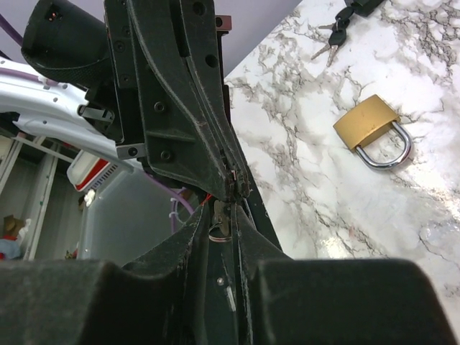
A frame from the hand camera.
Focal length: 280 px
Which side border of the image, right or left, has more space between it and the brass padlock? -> Left.
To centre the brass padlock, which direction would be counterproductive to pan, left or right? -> Left.
